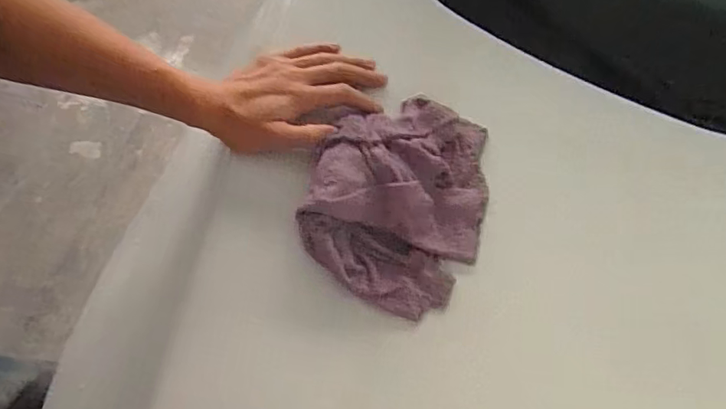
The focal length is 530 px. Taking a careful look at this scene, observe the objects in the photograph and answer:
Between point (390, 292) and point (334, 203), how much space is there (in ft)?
0.28

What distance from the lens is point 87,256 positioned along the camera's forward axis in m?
1.44

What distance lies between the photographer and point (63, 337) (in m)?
1.35

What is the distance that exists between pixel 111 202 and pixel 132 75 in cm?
120.7

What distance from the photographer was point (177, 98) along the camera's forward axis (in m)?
0.43

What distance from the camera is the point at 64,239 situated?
1.44 meters

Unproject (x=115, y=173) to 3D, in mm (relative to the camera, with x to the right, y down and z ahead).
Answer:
(-710, -89, 1514)

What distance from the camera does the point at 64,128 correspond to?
1.50m

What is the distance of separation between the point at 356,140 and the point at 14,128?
55.54 inches

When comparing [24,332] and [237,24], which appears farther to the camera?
[237,24]

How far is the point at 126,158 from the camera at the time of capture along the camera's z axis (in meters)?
1.53

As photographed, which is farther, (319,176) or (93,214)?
(93,214)

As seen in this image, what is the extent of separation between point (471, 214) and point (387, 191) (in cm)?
8.3

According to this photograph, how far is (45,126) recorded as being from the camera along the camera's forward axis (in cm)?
148.9

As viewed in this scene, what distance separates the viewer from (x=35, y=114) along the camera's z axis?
4.870 feet

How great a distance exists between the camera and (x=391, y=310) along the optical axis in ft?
1.41

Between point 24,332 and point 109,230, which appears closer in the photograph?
point 24,332

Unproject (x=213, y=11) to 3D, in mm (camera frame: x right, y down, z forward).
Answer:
(-505, -652, 1781)

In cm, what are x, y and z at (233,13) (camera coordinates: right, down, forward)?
(-42.9, -63.4, 175.3)

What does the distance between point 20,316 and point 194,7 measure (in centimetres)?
110.1

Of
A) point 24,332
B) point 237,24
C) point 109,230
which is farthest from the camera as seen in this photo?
point 237,24

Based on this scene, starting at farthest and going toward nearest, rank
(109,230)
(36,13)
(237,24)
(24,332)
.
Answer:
(237,24) > (109,230) > (24,332) > (36,13)

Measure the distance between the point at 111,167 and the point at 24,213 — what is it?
251 millimetres
